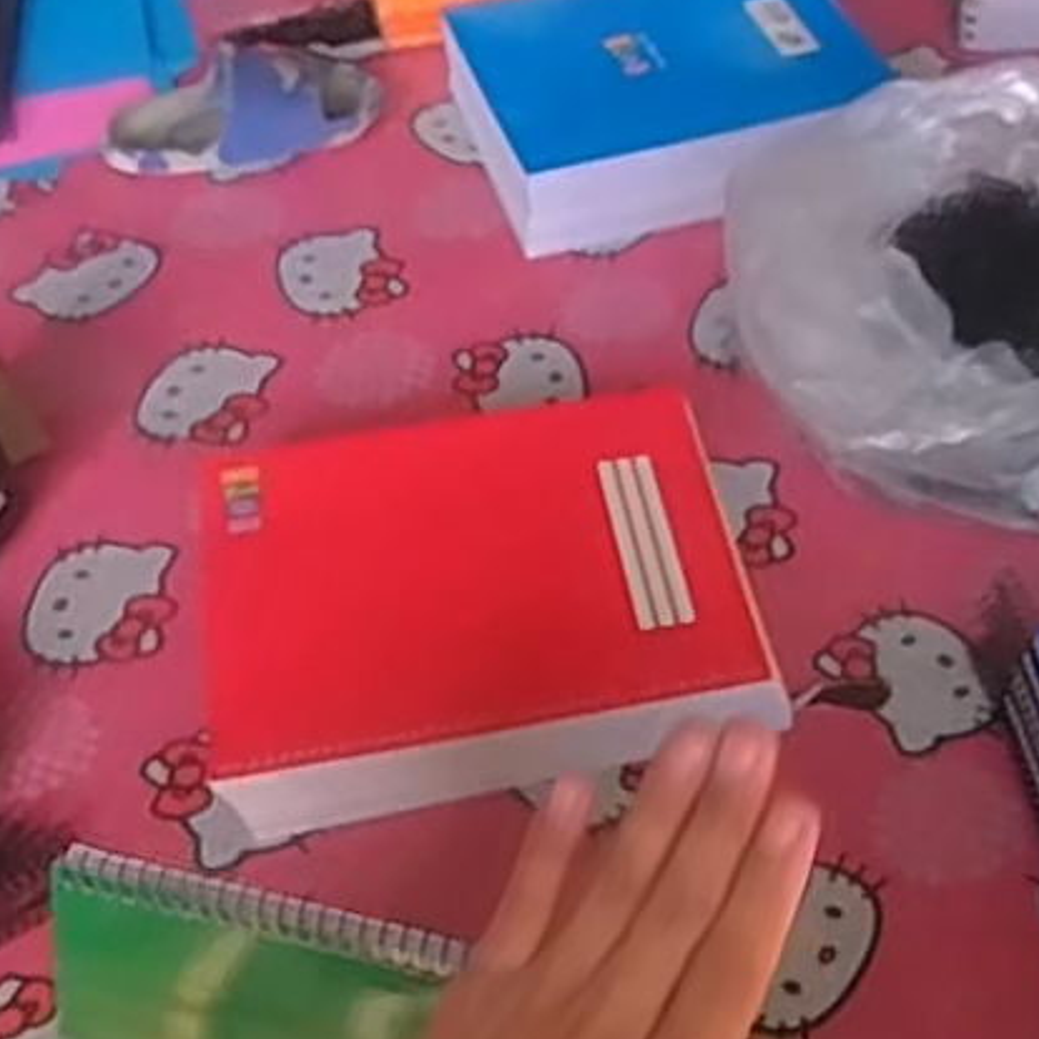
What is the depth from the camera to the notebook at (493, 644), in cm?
74.7
